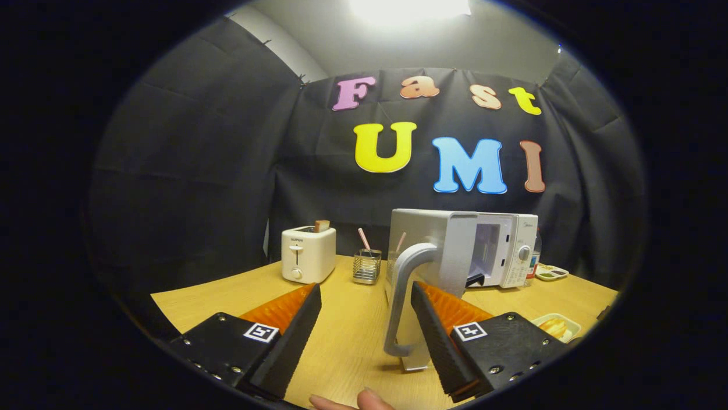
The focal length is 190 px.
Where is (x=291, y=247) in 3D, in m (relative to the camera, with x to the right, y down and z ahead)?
(-0.186, 0.123, 0.454)

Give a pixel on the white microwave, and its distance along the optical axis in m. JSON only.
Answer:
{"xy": [515, 250], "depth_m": 0.359}

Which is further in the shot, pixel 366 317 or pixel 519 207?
pixel 519 207

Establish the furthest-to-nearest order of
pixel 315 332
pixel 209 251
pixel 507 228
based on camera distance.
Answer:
pixel 209 251 > pixel 507 228 > pixel 315 332

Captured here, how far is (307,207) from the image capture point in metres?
0.910

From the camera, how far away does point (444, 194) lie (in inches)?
29.83

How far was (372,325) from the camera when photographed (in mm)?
286

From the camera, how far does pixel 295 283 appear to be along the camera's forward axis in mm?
468

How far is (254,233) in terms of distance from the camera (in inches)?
31.83

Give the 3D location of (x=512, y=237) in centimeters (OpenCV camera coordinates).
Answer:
(37.6, 9.2, 36.7)

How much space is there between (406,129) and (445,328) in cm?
93.2

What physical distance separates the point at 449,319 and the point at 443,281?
5.9 cm

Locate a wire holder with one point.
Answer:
(368,265)

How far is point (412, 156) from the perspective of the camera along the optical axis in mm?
816

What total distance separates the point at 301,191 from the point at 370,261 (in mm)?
589

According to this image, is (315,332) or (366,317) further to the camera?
(366,317)

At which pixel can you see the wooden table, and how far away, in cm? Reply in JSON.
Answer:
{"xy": [351, 338], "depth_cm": 24.4}

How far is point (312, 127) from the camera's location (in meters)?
0.965

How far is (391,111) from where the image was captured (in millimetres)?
890

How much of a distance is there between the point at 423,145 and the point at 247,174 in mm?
832

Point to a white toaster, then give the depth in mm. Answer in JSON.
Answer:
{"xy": [308, 253], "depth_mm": 459}
